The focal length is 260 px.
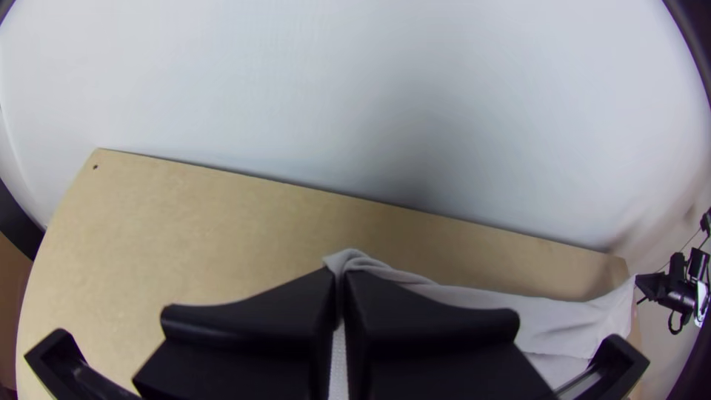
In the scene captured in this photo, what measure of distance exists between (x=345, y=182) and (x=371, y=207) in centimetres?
3.6

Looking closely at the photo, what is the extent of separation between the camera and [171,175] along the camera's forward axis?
19.6cm

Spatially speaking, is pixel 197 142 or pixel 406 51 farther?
pixel 197 142

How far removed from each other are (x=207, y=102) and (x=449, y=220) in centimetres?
25.0

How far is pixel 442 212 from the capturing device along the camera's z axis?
27.3cm

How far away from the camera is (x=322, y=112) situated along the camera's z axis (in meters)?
0.183

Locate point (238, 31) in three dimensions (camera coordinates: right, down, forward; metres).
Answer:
(-0.064, -0.110, 0.127)

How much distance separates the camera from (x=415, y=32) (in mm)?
130

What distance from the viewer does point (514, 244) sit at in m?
0.254

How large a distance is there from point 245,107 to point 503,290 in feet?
0.954

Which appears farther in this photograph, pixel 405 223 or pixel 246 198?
pixel 405 223

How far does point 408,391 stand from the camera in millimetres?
31

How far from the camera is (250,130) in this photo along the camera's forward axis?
0.195 m

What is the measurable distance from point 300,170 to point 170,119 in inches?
5.14

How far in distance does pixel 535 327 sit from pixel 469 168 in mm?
197

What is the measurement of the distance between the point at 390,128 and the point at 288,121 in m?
0.080

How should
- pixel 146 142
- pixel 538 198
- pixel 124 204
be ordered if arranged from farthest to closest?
pixel 538 198
pixel 146 142
pixel 124 204

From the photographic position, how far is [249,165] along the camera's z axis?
22.8 cm

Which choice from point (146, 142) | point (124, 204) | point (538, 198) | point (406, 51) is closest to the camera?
point (406, 51)

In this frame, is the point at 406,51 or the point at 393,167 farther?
the point at 393,167

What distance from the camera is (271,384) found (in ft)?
0.103

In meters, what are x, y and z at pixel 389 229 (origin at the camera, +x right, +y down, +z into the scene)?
(0.044, 0.023, 0.222)

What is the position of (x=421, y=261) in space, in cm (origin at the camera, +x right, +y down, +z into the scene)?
(7.0, 5.0, 21.0)
